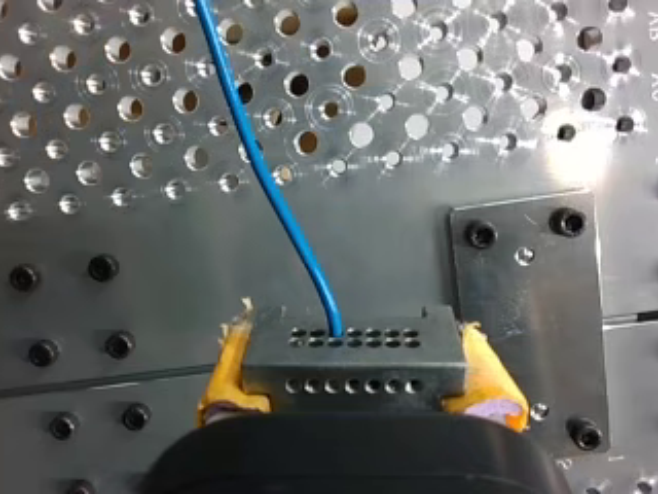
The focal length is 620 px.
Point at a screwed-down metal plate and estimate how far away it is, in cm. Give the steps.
Pixel: (527, 278)
Opposite edges: (519, 201), (550, 450)
Size in pixels = √((550 − 519)² + (450 − 201)²) = 251 px
Actual size ≈ 9.6 cm
Distance from the camera = focal length × actual size ÷ size in pixels = 620 × 9.6 ÷ 251 = 23.7 cm
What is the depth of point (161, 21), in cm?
21.4
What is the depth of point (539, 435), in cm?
23.6
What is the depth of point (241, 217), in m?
0.227
